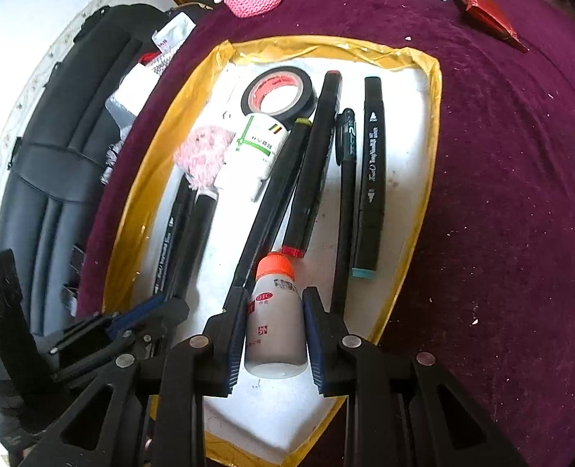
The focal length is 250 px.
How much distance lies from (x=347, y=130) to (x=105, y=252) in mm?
273

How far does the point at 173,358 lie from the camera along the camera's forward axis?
0.066 m

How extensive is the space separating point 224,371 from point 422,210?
10.1 cm

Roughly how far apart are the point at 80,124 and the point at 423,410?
1148mm

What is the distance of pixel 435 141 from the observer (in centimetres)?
10.1

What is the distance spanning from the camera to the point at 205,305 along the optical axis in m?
0.171

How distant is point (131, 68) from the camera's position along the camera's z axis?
0.751m

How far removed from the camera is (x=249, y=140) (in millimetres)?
151

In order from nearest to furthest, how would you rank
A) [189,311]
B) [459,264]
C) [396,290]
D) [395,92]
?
1. [396,290]
2. [459,264]
3. [395,92]
4. [189,311]

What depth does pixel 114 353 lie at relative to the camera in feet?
0.336

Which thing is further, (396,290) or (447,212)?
(447,212)

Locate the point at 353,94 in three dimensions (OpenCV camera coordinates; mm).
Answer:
(50, -102, 160)

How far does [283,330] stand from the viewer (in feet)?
0.320

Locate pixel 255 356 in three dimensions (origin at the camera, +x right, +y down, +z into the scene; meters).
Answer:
(-0.013, 0.050, 0.092)

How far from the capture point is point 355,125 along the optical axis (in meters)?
0.154

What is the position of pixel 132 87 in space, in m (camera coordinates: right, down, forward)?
(-0.574, -0.549, 0.683)

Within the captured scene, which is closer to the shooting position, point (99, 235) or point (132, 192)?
point (132, 192)

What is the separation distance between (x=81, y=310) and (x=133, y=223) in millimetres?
195

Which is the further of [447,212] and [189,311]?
[189,311]

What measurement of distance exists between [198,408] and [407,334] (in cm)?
12.4

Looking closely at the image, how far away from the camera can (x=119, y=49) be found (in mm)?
681

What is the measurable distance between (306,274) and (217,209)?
0.279ft

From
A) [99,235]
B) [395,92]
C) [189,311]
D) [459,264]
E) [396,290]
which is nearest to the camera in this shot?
[396,290]
